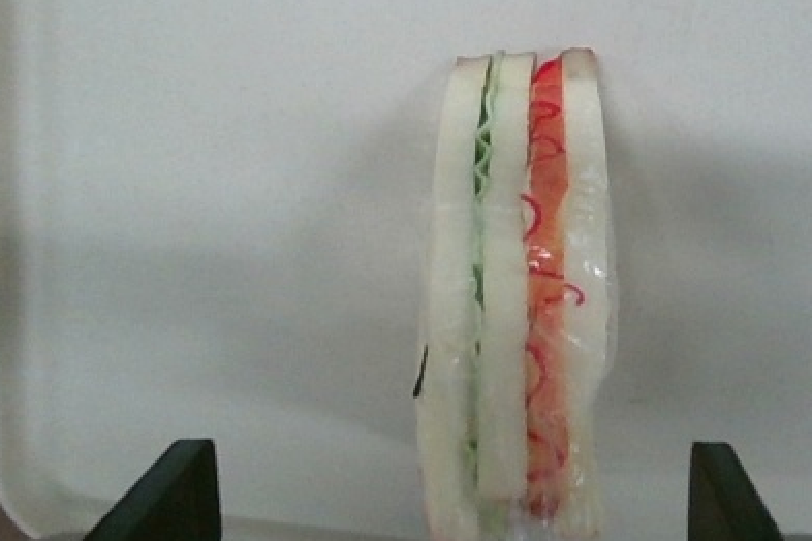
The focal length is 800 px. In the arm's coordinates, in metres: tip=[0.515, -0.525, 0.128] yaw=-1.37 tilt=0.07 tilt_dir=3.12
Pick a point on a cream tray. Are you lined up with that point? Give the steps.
Cream tray: at (186, 147)
Spot straight below the gripper: (471, 379)
Gap right in the image: about -0.101 m
Gap up in the image: about 0.043 m
Image right, in the arm's axes = (cos(yaw), sin(yaw)) = (cos(-1.37), sin(-1.37)) = (0.199, -0.980)
Image up, in the arm's axes = (-sin(yaw), cos(yaw)) = (0.980, 0.199)
Move = gap right * image right + gap up * image up = -0.101 * (0.199, -0.980) + 0.043 * (0.980, 0.199) = (0.022, 0.108) m
Target = tip + move = (0.515, -0.525) + (0.022, 0.108) = (0.537, -0.417) m
Distance to move = sqrt(0.022^2 + 0.108^2) = 0.110 m
Lined up (within 0.02 m)? 0.110 >= 0.02, so no
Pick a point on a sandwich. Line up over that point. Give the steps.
Sandwich: at (519, 321)
Spot straight below the gripper: (471, 379)
Gap right in the image: about 0.012 m
Gap up in the image: about 0.011 m
Image right, in the arm's axes = (cos(yaw), sin(yaw)) = (cos(-1.37), sin(-1.37)) = (0.199, -0.980)
Image up, in the arm's axes = (-sin(yaw), cos(yaw)) = (0.980, 0.199)
Move = gap right * image right + gap up * image up = 0.012 * (0.199, -0.980) + 0.011 * (0.980, 0.199) = (0.013, -0.010) m
Target = tip + move = (0.515, -0.525) + (0.013, -0.010) = (0.528, -0.535) m
Distance to move = sqrt(0.013^2 + (-0.010)^2) = 0.016 m
Already lined up (within 0.02 m)? 0.016 < 0.02, so yes
